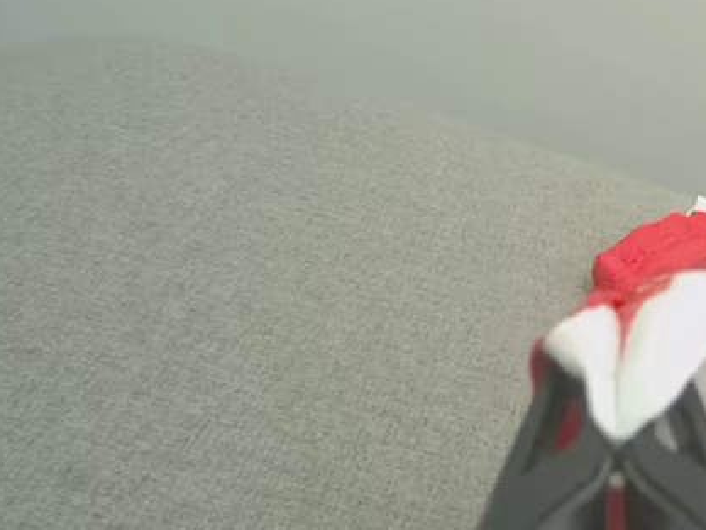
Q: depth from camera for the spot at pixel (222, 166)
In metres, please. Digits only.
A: 0.379
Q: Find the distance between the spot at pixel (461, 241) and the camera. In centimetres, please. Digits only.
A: 35.5
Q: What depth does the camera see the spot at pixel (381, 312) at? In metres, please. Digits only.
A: 0.304
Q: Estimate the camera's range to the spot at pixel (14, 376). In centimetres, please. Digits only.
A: 26.3
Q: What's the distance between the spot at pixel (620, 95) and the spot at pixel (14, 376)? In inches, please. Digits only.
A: 23.3
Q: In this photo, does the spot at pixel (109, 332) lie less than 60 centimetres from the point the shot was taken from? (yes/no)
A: Yes.
